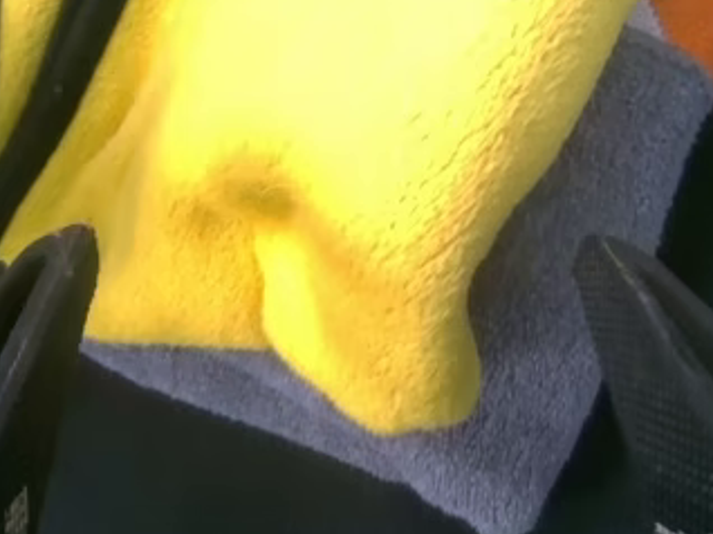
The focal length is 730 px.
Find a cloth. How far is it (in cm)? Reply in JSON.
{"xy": [306, 153], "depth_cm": 14.0}
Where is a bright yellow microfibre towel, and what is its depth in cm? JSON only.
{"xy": [346, 77], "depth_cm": 13.8}
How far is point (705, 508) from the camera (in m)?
0.090
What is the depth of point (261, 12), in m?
0.152
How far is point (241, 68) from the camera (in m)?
0.152
